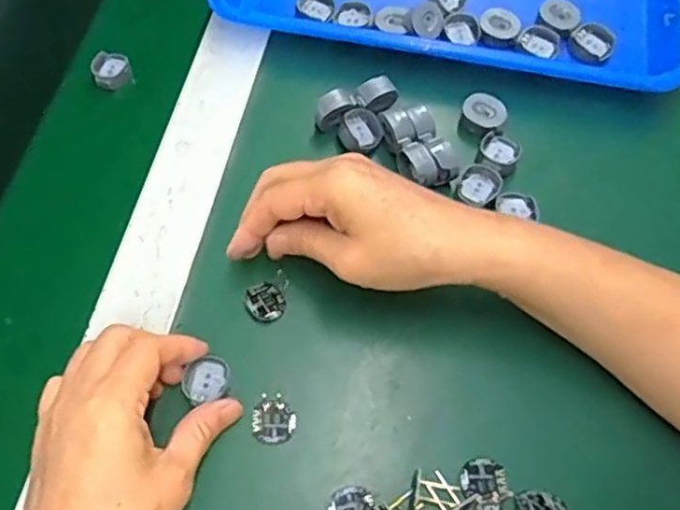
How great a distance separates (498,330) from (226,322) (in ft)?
0.506

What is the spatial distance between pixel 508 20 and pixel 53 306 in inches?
14.46

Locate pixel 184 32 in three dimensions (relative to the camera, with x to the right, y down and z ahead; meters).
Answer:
(-0.129, -0.182, 0.524)

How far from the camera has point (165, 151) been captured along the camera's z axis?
440 mm

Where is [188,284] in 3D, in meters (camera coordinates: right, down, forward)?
(-0.094, 0.018, 0.398)

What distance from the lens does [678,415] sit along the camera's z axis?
14.42 inches

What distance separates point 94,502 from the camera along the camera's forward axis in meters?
0.287

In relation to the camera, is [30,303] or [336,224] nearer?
[336,224]

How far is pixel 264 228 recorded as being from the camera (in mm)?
373

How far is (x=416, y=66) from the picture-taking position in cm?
47.2

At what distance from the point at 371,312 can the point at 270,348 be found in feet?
0.206

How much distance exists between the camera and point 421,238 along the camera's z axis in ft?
1.094

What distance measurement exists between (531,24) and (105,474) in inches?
15.85

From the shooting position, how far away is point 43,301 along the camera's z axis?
402 millimetres

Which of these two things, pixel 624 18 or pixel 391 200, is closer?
pixel 391 200

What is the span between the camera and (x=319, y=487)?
1.177 ft

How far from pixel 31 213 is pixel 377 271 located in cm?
22.9

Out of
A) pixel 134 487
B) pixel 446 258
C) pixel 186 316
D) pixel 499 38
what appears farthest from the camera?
pixel 499 38

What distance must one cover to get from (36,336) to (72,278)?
0.134ft

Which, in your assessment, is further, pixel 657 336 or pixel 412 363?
pixel 412 363

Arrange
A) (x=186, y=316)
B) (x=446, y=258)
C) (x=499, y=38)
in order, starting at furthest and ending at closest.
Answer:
(x=499, y=38), (x=186, y=316), (x=446, y=258)

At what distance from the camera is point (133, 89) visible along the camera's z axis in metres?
0.483

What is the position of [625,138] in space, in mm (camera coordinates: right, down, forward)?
(193, -81, 478)
